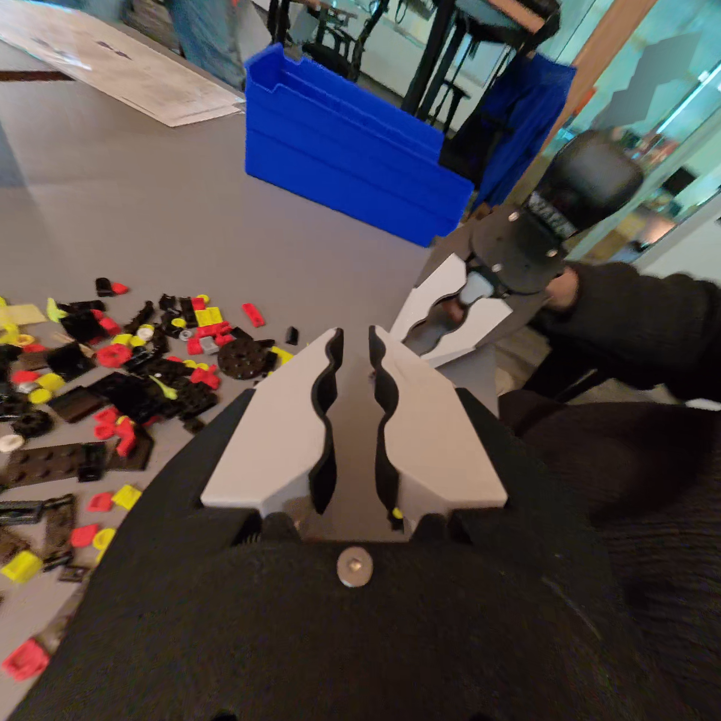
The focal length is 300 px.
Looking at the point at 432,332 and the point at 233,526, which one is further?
the point at 432,332

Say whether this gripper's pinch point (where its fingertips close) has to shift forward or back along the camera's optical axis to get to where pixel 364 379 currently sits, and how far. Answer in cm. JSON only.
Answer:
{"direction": "forward", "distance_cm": 9.9}

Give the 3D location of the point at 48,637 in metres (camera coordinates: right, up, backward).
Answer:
(-0.115, -0.102, -0.111)

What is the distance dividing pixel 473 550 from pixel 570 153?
19.6 centimetres

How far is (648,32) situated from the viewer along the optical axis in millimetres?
3924

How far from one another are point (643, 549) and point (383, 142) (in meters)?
0.405

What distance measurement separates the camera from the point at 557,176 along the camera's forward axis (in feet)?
0.542

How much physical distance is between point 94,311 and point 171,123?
1.090 feet

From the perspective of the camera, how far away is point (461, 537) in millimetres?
61

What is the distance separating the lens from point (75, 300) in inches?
7.65

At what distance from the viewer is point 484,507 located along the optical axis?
63 mm

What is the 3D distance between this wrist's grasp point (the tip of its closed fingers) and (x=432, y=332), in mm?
196

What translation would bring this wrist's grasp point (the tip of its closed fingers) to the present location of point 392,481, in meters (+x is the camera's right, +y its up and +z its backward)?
(0.008, -0.043, 0.081)

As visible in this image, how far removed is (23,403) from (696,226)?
3386 mm

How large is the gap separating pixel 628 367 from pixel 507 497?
36.8 centimetres

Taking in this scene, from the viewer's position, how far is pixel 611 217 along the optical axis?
3.130m

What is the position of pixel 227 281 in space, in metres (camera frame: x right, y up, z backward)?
(-0.113, 0.067, -0.257)

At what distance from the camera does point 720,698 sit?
0.370ft

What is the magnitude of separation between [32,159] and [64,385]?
0.232m

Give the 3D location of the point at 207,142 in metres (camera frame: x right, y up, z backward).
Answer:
(-0.197, 0.280, -0.389)

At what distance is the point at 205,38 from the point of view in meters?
1.194

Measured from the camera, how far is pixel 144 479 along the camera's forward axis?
0.153 metres

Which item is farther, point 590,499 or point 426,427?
point 590,499

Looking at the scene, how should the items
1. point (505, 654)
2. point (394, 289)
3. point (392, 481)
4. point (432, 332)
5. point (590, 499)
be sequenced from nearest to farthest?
point (505, 654) < point (392, 481) < point (590, 499) < point (432, 332) < point (394, 289)

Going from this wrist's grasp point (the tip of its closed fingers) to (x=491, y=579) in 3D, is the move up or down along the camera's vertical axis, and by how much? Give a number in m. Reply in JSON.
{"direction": "down", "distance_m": 0.050}

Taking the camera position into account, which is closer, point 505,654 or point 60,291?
point 505,654

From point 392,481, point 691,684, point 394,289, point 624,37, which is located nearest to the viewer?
point 392,481
